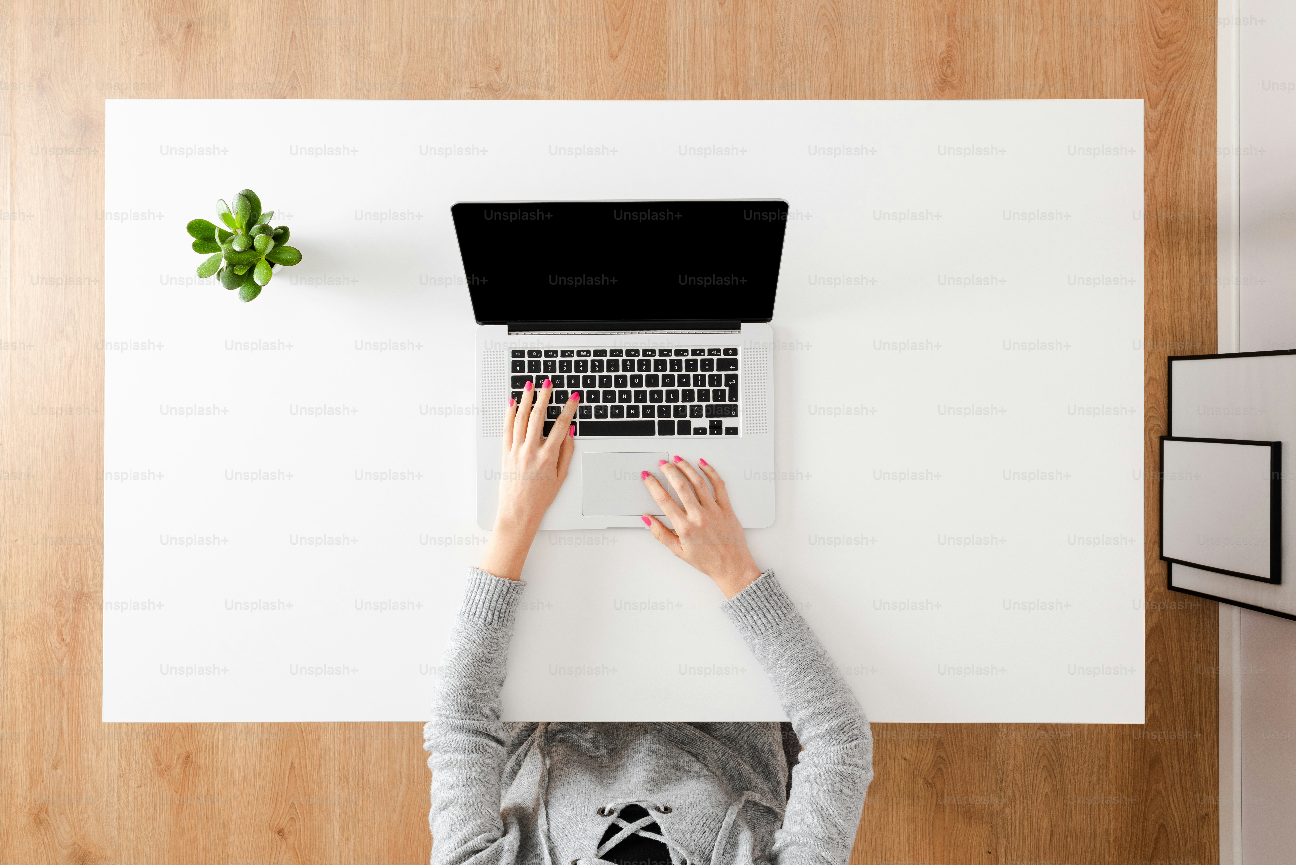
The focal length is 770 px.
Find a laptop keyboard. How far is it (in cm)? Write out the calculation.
Position in the image: (637, 388)
Edge pixels: (512, 378), (738, 398)
Span in pixels = sqrt((738 - 512)^2 + (398 - 378)^2) = 227 px
True span ≈ 27.0 cm
Distance = focal length * true span / span in pixels = 770 * 27.0 / 227 = 91.6 cm
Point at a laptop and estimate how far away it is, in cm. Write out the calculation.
Position in the image: (630, 343)
Edge pixels: (498, 203), (773, 521)
Span in pixels = sqrt((773 - 498)^2 + (521 - 203)^2) = 420 px
True span ≈ 49.8 cm
Distance = focal length * true span / span in pixels = 770 * 49.8 / 420 = 91.3 cm
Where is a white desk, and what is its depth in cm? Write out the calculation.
Position in the image: (874, 411)
Edge pixels: (112, 427), (1138, 403)
Span in pixels = sqrt((1138 - 112)^2 + (427 - 403)^2) = 1026 px
True span ≈ 124.2 cm
Distance = focal length * true span / span in pixels = 770 * 124.2 / 1026 = 93.2 cm
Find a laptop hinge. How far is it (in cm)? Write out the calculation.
Position in the image: (625, 327)
Edge pixels: (508, 330), (742, 324)
Span in pixels = sqrt((742 - 508)^2 + (330 - 324)^2) = 234 px
True span ≈ 27.8 cm
Distance = focal length * true span / span in pixels = 770 * 27.8 / 234 = 91.5 cm
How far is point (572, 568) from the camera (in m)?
0.916
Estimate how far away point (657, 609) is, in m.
0.914
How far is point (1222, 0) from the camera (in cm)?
131.8
